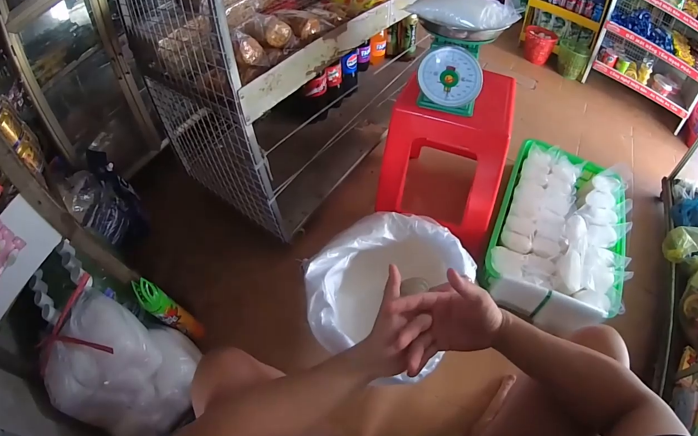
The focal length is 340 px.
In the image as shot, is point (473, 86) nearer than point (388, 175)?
Yes

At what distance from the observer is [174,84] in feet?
2.195

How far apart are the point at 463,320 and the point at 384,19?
772mm

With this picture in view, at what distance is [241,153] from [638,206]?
1.581 meters

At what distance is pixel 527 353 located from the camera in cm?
39.1

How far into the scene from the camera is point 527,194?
3.158ft

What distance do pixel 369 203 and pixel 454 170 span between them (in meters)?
0.324

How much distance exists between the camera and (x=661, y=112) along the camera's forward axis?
4.820 ft

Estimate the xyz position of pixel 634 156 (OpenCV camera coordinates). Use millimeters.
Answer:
(1419, -283, 1264)

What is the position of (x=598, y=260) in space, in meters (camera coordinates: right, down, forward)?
(0.687, 0.138, 0.771)

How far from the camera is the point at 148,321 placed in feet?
2.498

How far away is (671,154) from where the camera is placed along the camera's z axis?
4.188 ft

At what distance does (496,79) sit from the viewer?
770mm

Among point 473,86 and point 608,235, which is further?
point 608,235

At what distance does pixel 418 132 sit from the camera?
2.540ft

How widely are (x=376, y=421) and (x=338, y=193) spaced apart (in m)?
0.701

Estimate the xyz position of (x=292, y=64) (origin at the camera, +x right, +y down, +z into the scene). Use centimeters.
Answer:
(-12.1, -29.9, 62.6)

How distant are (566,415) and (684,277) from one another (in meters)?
0.941

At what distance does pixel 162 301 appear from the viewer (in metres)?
0.727

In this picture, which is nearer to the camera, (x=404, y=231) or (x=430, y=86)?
(x=430, y=86)

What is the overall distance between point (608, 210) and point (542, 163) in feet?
0.974
